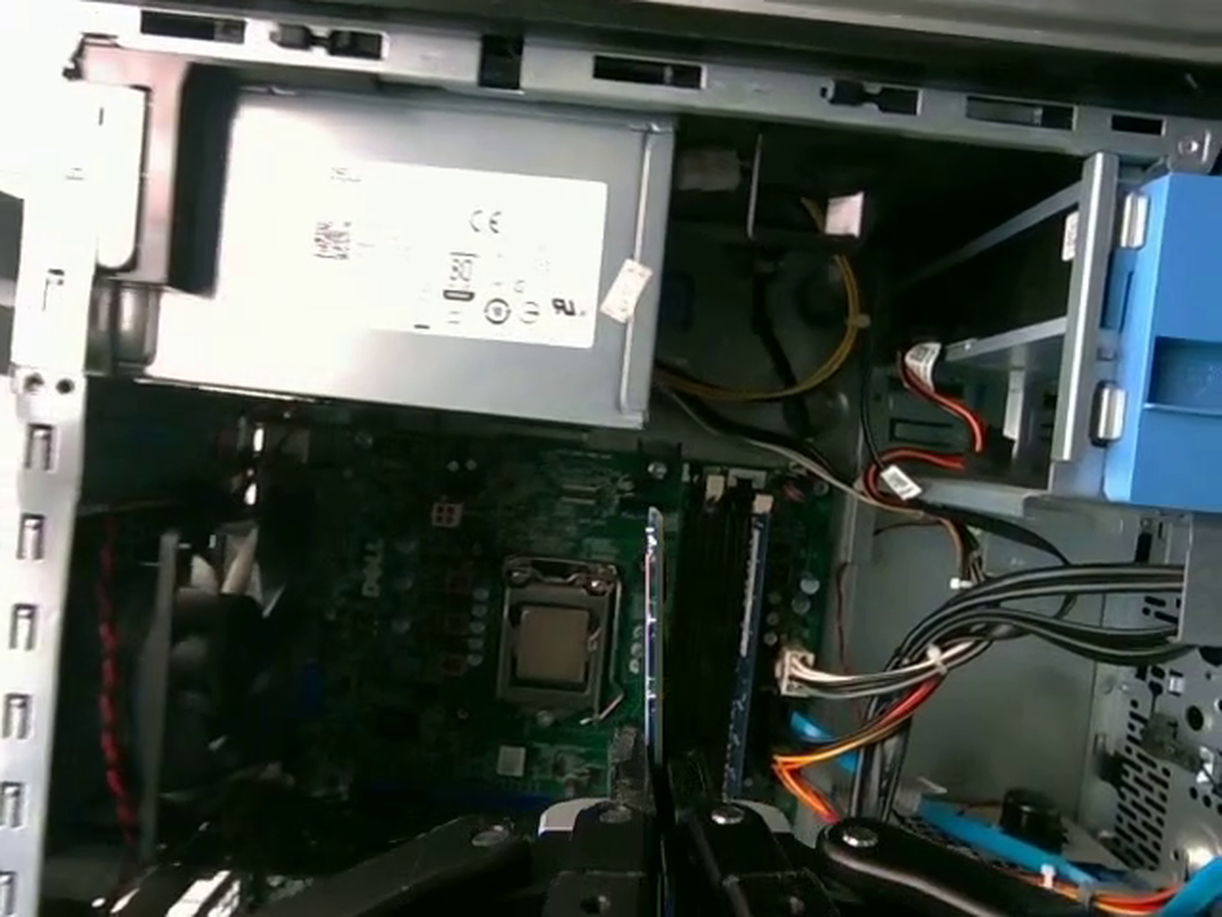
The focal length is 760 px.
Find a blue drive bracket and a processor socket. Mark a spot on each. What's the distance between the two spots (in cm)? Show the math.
Blue drive bracket: pixel (1177, 344), depth ≈ 18.5 cm
Processor socket: pixel (556, 639), depth ≈ 33.4 cm
Gap in the image plane ≈ 19.5 cm
Depth gap = 33.4 - 18.5 = 14.9 cm
Straight-line distance = √(gap in the image plane² + depth gap²) = √(19.5² + 14.9²) = 24.5 cm
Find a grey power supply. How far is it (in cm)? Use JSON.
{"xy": [401, 256], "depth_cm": 19.4}
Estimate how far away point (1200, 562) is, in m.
0.193
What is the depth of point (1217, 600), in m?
0.192
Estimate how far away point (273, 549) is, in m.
0.274
